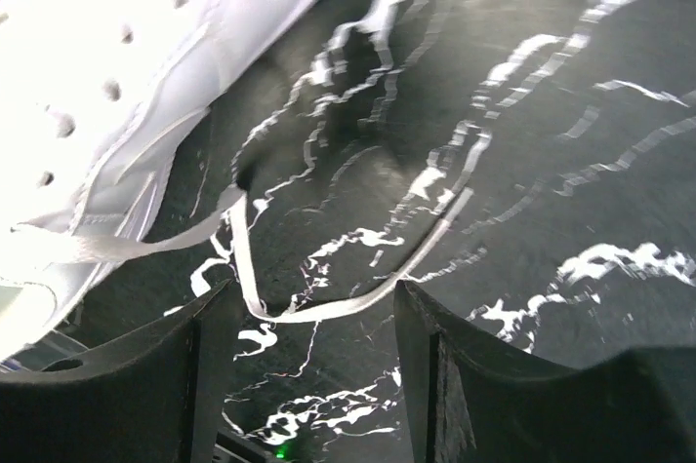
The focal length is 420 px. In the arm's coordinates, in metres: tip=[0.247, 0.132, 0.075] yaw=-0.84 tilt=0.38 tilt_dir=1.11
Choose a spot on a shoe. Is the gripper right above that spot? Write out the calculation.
Shoe: pixel (73, 85)
Where the gripper would land: (339, 209)
Gap right in the picture: about -0.049 m
Gap up in the picture: about 0.072 m
Picture right, in the arm's axes = (cos(yaw), sin(yaw)) = (cos(-0.84), sin(-0.84)) = (0.667, -0.745)
Picture up, in the arm's axes = (-sin(yaw), cos(yaw)) = (0.745, 0.667)
Move = gap right * picture right + gap up * picture up = -0.049 * (0.667, -0.745) + 0.072 * (0.745, 0.667) = (0.021, 0.085) m
New position = tip + move = (0.247, 0.132) + (0.021, 0.085) = (0.268, 0.217) m
Length of the move = sqrt(0.021^2 + 0.085^2) = 0.088 m
Lined up (within 0.02 m)? 0.088 >= 0.02, so no
